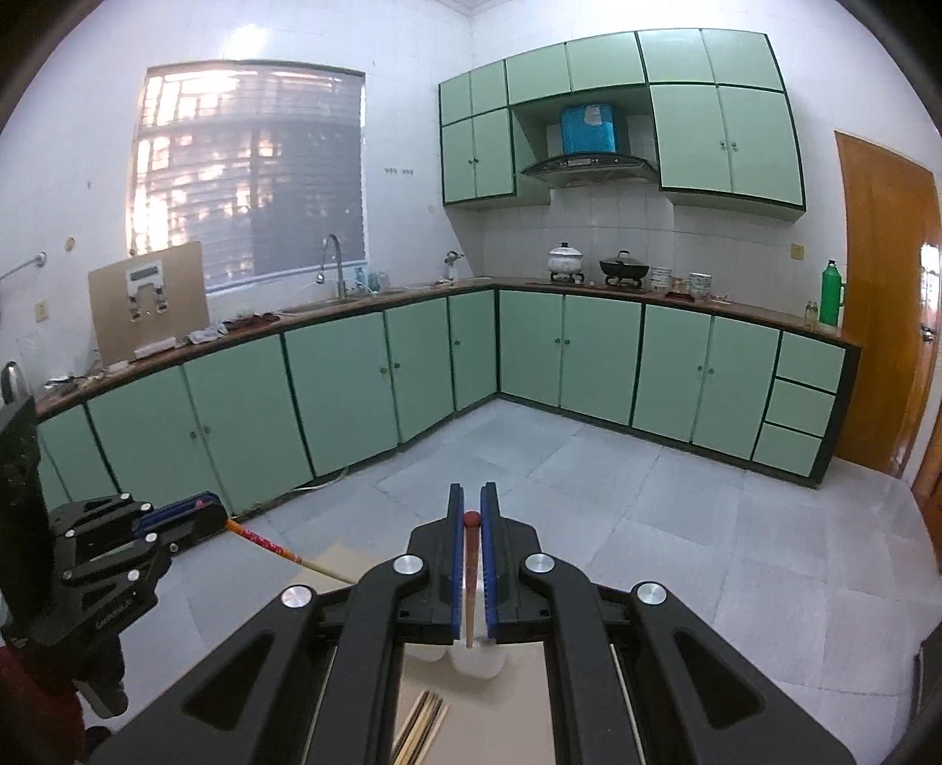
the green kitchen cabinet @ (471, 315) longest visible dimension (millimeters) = 694
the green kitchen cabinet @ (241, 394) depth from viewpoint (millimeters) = 1209
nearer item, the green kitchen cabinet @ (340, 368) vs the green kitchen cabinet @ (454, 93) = green kitchen cabinet @ (340, 368)
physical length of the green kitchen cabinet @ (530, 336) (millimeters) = 685
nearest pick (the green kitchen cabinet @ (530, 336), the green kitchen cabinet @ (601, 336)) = green kitchen cabinet @ (601, 336)
